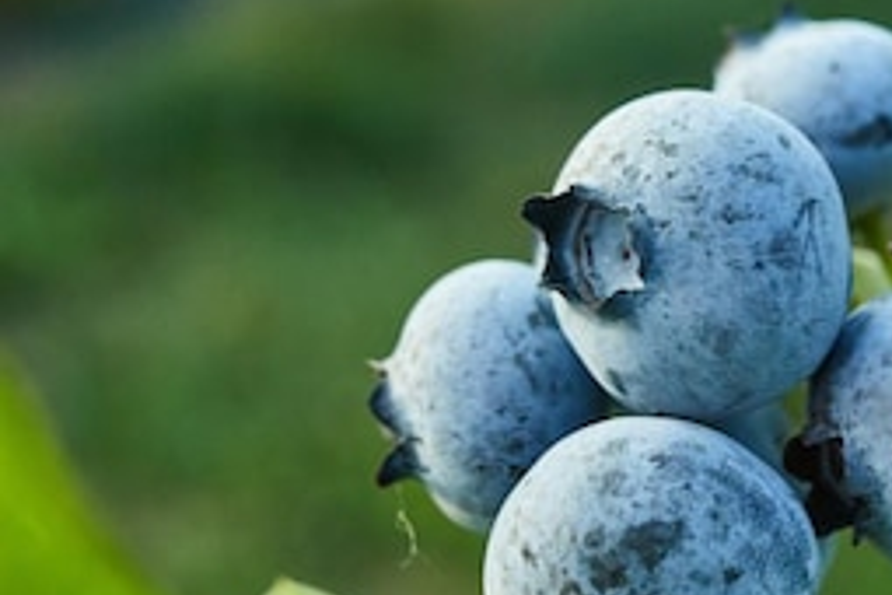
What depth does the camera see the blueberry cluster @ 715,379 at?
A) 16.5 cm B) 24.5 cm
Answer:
A) 16.5 cm
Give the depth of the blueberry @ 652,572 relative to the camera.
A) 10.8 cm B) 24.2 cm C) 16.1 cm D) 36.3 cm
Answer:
C) 16.1 cm
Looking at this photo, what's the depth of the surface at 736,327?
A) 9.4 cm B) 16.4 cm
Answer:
B) 16.4 cm
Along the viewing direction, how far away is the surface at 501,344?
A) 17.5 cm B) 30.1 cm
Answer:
A) 17.5 cm
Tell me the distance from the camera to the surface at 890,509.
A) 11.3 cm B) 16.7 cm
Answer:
B) 16.7 cm
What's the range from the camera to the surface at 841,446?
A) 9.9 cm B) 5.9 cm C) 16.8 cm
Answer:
C) 16.8 cm
